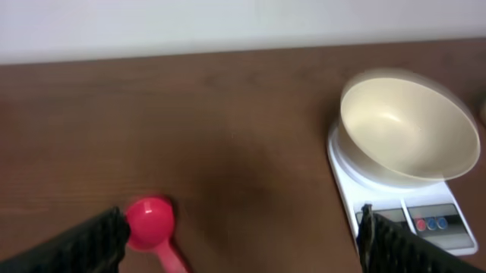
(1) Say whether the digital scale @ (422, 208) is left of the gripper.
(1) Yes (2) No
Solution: 2
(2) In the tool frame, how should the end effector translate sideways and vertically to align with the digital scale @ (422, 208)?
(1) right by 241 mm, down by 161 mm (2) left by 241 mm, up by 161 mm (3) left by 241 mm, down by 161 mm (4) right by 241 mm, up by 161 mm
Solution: 1
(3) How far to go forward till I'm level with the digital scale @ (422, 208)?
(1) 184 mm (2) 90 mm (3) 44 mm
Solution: 1
